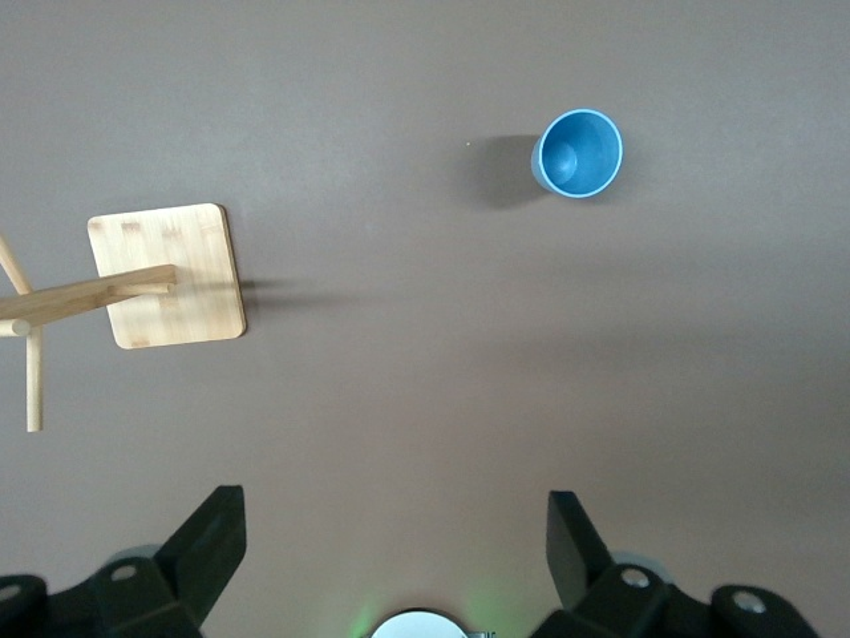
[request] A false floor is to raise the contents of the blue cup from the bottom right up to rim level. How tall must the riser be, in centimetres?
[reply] 10 centimeters
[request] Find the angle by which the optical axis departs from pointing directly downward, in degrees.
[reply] 12 deg
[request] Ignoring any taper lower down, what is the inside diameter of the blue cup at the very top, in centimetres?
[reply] 7 centimeters
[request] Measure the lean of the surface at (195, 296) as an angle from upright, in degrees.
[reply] 90 deg
